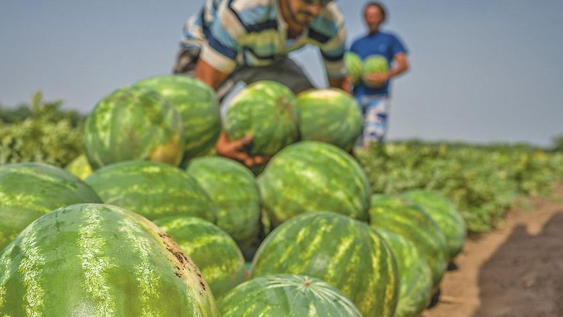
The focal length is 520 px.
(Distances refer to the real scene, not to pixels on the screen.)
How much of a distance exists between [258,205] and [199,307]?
5.20 feet

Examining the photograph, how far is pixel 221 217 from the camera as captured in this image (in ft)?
8.93

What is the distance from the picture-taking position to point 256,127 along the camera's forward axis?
11.7 feet

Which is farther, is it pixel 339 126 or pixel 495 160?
pixel 495 160

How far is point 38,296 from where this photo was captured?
125 cm

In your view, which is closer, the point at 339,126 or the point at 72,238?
the point at 72,238

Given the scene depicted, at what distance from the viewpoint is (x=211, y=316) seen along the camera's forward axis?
1.42m

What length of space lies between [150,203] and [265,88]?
1.67 meters

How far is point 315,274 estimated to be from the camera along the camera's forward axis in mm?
2214

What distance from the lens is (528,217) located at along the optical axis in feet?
22.9

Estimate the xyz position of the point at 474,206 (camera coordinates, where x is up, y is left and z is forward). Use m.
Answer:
(-0.53, -2.13, 5.81)

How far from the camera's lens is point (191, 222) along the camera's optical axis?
2.20m

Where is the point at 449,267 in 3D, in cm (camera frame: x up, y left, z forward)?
(-89, -135, 424)

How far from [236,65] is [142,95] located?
2.09 metres

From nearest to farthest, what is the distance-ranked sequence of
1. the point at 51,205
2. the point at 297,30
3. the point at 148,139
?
the point at 51,205
the point at 148,139
the point at 297,30

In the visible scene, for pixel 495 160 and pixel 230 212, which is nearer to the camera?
pixel 230 212

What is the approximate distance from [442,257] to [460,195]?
8.28ft

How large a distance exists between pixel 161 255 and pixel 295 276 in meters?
0.74

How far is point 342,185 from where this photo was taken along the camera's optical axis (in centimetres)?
303

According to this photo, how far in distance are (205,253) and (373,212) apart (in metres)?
1.56

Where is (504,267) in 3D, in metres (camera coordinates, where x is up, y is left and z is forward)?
(-0.89, -1.82, 4.29)

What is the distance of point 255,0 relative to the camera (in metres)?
4.43

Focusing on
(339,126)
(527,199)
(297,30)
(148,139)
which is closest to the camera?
(148,139)
